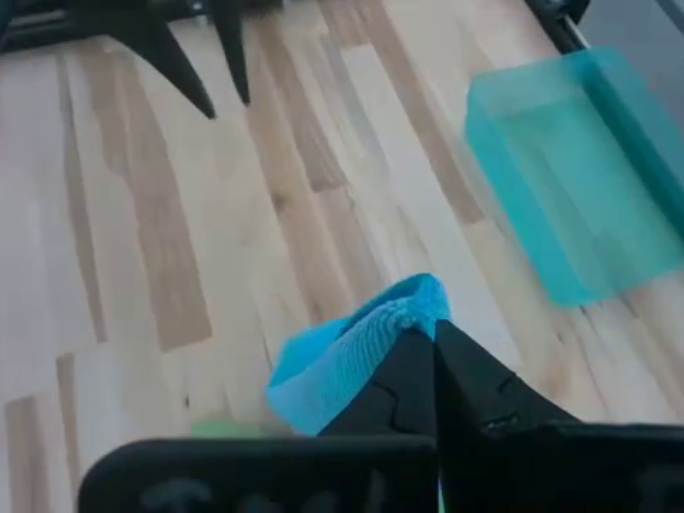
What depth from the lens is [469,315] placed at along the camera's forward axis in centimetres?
43.8

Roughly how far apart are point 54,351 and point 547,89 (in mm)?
574

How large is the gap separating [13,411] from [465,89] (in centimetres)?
55.5

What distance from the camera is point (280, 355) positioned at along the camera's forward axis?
0.423 meters

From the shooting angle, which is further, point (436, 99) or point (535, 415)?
point (436, 99)

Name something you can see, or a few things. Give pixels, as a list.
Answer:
- blue towel [344,355]

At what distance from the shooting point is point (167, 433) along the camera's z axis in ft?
1.303

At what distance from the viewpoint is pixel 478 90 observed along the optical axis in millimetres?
463

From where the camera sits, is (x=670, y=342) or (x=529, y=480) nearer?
(x=529, y=480)

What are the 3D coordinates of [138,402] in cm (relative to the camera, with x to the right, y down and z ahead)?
(-17.4, 12.6, 40.6)

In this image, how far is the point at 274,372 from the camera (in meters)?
0.375

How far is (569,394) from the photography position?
1.342 ft

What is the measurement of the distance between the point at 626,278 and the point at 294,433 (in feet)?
1.182

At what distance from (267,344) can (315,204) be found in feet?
0.495

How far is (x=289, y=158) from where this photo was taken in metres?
0.504

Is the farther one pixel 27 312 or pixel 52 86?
pixel 52 86

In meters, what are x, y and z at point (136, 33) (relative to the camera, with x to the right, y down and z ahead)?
(-0.095, -0.103, 0.219)

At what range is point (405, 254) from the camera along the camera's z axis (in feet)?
1.514
